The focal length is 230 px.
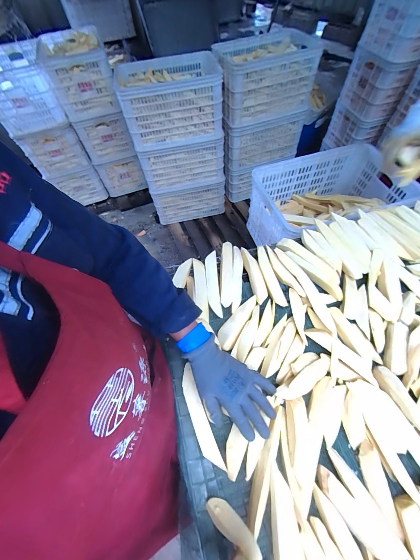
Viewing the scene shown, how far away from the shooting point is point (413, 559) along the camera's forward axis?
0.334 meters

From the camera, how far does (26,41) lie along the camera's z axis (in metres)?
1.370

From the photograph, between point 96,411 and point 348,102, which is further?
point 348,102

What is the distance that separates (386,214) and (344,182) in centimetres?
44.6

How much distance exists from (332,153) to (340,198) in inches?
6.98

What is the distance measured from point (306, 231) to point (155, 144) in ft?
3.462

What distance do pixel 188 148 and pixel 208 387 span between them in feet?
4.348

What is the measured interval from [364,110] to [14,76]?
1.930 metres

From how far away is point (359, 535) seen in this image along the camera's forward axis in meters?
0.346

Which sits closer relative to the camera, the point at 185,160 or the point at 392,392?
the point at 392,392

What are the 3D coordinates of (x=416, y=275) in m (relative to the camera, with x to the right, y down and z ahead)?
(0.515, -0.011, 0.571)

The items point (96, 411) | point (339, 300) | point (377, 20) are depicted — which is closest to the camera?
point (96, 411)

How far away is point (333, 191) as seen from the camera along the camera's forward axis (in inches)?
41.88

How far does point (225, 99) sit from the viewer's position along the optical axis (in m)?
1.260

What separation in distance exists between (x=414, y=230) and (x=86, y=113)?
176.1 cm

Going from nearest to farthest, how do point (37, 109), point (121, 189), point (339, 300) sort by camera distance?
1. point (339, 300)
2. point (37, 109)
3. point (121, 189)

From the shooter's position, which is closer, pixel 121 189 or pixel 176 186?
pixel 176 186

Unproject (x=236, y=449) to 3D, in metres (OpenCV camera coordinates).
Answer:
(0.045, 0.290, 0.391)

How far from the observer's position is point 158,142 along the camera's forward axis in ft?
4.143

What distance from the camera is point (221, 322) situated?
54.5 cm

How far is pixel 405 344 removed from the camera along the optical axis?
0.488 meters

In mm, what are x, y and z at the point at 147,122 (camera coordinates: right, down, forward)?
(-321, -812, 1178)

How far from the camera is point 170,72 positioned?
127.4 centimetres
